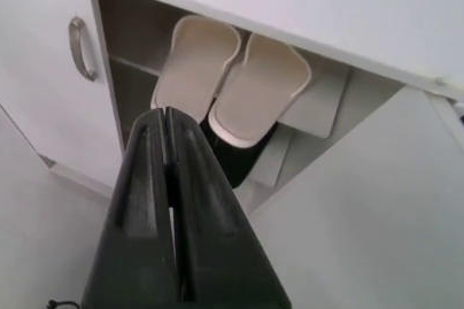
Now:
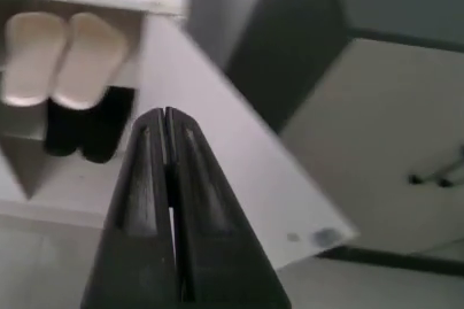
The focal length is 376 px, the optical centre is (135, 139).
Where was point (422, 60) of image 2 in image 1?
out of view
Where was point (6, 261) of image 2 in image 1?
[92, 241]
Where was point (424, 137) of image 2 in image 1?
out of view
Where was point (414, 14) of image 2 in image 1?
out of view
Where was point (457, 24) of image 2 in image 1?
out of view
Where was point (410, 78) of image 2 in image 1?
out of view
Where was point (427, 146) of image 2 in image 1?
out of view
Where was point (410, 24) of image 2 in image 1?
out of view
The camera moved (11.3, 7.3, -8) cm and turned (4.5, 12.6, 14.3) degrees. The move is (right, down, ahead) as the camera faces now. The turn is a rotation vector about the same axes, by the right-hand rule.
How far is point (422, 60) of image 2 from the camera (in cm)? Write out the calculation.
In image 1: out of view, so can't triangulate
Depth: about 38.8 cm
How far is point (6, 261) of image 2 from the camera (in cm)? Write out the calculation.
In image 1: (92, 241)
Lens distortion: small
Corrected for the turn = (92, 241) rotated by (-4.5, -12.6, -14.3) degrees = (36, 297)
Disparity in y = 297 - 261 = 36 px
Pixels from centre = 297 - 139 = 158 px
Depth = (focal length * move down - pixels from centre * move ahead) / disparity = (376 * 7.3 - 158 * (-8)) / 36 = (2744.8 - (-1264)) / 36 = 4008.8 / 36 = 111.4 cm
